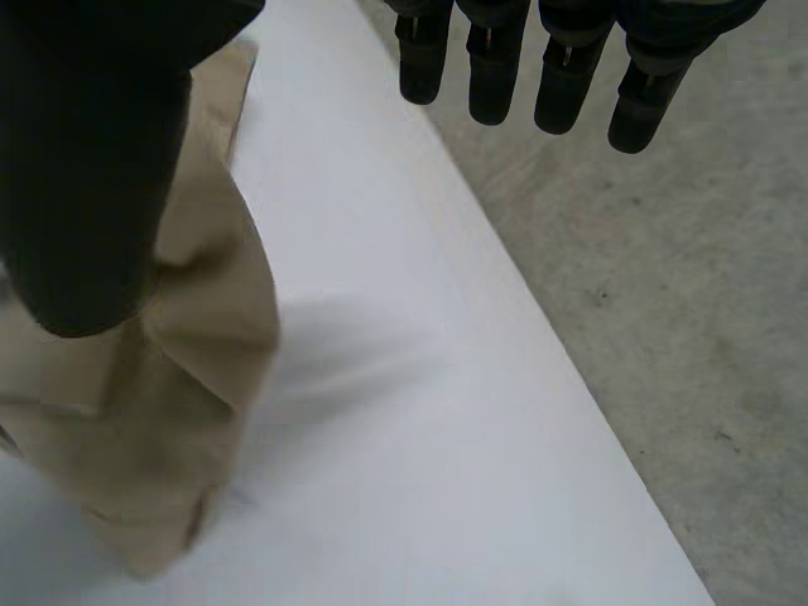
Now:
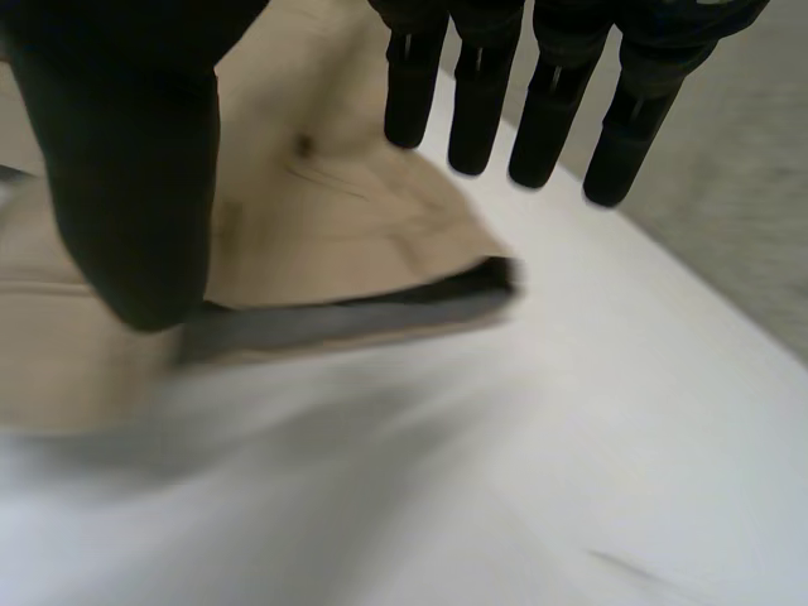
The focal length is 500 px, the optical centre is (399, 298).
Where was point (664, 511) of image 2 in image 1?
[331, 457]
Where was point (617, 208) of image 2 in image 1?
[463, 178]
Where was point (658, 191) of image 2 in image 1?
[504, 172]
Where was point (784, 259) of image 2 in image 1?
[587, 266]
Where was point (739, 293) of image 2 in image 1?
[544, 288]
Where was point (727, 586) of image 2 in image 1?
[360, 534]
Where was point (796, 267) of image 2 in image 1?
[593, 275]
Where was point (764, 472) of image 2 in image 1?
[470, 444]
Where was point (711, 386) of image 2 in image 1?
[462, 359]
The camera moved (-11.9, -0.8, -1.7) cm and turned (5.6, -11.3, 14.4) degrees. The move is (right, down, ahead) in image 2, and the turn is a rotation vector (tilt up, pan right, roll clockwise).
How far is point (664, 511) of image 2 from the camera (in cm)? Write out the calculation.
Match in image 1: (331, 457)
Lens distortion: small
With the camera's turn undone = (331, 457) rotated by (-5.6, 11.3, -14.4) degrees = (478, 512)
Disparity in x = 478 - 664 = -186 px
Pixels from centre = 478 - 399 = 79 px
Depth = (focal length × move right - pixels from centre × move ahead) / disparity = (500 × (-11.9) - 79 × (-1.7)) / (-186) = (-5950 - (-134.3)) / (-186) = -5815.7 / (-186) = 31.3 cm
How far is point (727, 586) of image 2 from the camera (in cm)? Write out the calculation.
Match in image 1: (360, 534)
Lens distortion: small
With the camera's turn undone = (360, 534) rotated by (-5.6, 11.3, -14.4) degrees = (530, 591)
Disparity in x = 530 - 727 = -197 px
Pixels from centre = 530 - 399 = 131 px
Depth = (focal length × move right - pixels from centre × move ahead) / disparity = (500 × (-11.9) - 131 × (-1.7)) / (-197) = (-5950 - (-222.7)) / (-197) = -5727.3 / (-197) = 29.1 cm
